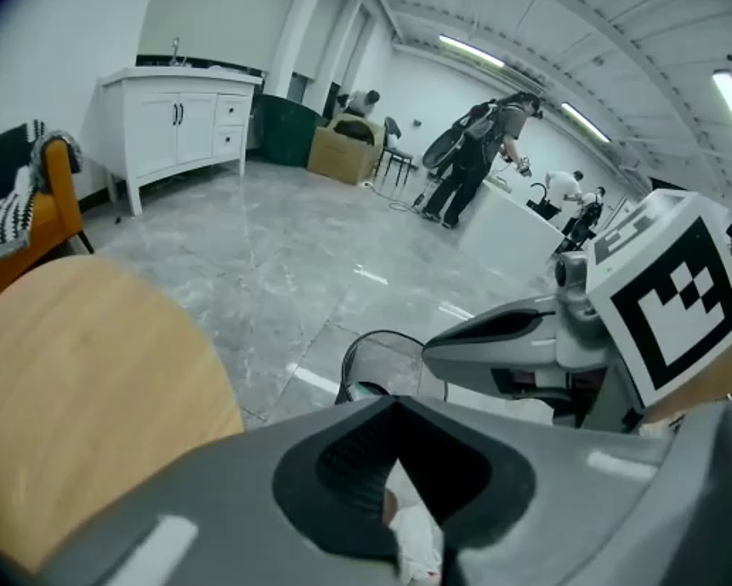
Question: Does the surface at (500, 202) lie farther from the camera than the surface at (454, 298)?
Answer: Yep.

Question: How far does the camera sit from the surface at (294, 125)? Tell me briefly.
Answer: Looks like 1.72 metres.

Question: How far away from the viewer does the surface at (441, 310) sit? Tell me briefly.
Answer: 1.04 metres, roughly.

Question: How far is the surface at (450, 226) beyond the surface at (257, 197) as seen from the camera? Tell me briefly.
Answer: Roughly 0.64 metres farther from the camera.

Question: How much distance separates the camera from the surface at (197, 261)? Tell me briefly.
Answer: Approximately 0.83 metres.

